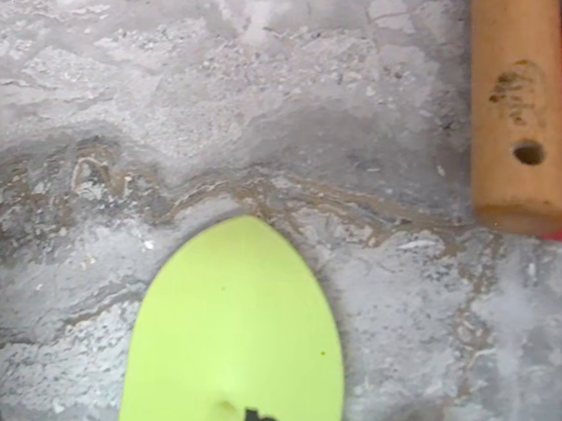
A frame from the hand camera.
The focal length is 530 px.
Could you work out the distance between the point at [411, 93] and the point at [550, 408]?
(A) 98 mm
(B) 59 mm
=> A
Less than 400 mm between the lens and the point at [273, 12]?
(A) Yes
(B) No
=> A
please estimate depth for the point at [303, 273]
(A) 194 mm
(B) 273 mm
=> A
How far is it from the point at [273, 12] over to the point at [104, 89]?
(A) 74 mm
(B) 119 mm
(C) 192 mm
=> A
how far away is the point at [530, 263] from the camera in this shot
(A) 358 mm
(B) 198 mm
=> B
